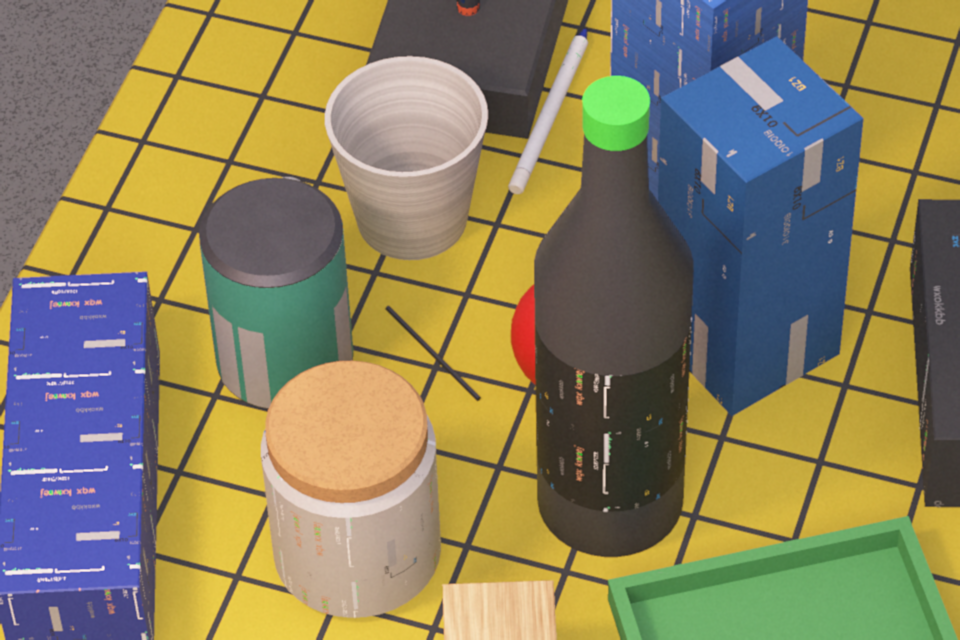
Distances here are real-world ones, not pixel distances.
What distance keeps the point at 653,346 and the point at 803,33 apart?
255 mm

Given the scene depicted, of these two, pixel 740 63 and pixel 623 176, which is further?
pixel 740 63

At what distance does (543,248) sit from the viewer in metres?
1.543

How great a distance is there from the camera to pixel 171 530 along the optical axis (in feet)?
5.532

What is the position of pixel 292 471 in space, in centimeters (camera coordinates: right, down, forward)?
(-9.0, 7.3, 157.0)

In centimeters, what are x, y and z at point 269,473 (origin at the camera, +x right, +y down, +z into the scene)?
(-10.3, 7.5, 159.2)

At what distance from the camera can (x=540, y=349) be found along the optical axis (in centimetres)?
157.6

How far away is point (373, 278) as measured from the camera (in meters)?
1.791

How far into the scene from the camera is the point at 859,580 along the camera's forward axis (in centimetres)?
165.3

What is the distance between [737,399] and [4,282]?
3.956 feet

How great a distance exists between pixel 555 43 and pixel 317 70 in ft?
0.456

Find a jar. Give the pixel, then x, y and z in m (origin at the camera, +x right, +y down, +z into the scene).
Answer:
[351, 489], at (-0.062, 0.081, 1.564)

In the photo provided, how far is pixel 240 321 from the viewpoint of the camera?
1.678 meters

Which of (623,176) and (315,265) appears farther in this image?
(315,265)

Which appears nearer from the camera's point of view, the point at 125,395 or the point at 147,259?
the point at 125,395

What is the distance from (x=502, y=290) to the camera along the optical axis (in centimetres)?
178.3

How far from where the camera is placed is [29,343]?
1.676 meters

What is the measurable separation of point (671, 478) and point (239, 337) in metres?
0.237
